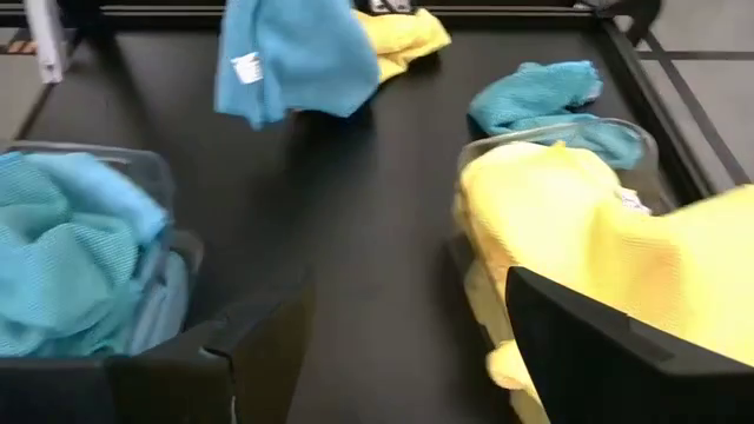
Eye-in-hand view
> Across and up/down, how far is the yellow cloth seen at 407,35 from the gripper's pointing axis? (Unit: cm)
Shift 2.2 cm right and 9.7 cm up.
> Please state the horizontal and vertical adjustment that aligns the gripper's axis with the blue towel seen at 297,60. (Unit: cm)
Go 9.1 cm left and 6.6 cm up.
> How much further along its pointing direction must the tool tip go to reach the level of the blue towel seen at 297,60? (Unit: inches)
About 12.0 in along the axis.
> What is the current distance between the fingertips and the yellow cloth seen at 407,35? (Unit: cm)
About 43.4 cm.
